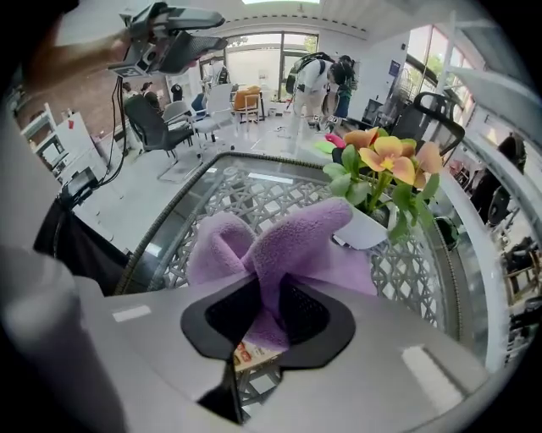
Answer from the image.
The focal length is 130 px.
1. Measured from the camera, is the spot at (x=179, y=282) farther than the spot at (x=306, y=152)? Answer yes or no.
No.
2. Is the spot at (x=246, y=201) nearer the camera than the spot at (x=308, y=142), or is it the reverse?
The spot at (x=246, y=201).
3. What distance separates the spot at (x=230, y=203) from the camera?
Around 22.2 cm.
4. Estimate depth: the spot at (x=330, y=153).
Around 126.5 cm.
